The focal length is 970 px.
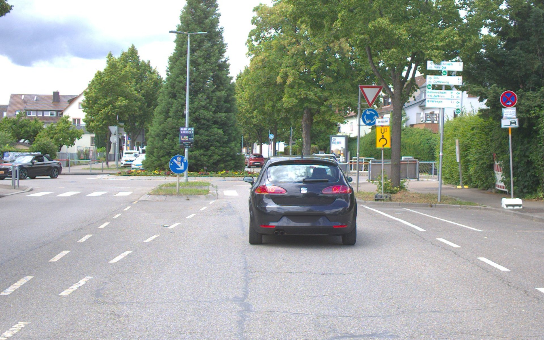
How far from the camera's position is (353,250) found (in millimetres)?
15202

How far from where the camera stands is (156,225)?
65.5 ft

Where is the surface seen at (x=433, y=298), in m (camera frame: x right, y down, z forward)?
(1.76, 1.41, 10.46)

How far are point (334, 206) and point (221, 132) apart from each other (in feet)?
127

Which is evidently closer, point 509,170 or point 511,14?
point 511,14

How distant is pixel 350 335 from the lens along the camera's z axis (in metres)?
8.14

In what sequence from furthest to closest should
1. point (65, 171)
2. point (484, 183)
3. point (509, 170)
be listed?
point (65, 171) > point (484, 183) > point (509, 170)

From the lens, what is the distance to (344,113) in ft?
242

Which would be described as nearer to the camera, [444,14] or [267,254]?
[267,254]

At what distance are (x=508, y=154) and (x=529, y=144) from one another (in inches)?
99.9

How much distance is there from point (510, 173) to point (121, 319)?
24124mm

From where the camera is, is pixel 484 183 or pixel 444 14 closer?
pixel 444 14

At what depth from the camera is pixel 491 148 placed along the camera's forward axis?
33249 millimetres

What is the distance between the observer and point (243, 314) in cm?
919

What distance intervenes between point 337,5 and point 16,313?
68.9ft

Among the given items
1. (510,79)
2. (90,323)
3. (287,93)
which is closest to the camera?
(90,323)

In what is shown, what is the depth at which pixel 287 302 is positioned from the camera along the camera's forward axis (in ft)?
32.8

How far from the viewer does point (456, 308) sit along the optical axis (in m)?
9.58

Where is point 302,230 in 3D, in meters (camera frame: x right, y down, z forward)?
(0.48, 0.95, 14.56)

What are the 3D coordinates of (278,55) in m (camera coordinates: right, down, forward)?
(0.67, -8.52, 75.00)

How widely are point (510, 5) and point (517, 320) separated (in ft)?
69.4

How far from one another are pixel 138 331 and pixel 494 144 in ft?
86.0

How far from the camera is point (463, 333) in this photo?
27.7ft
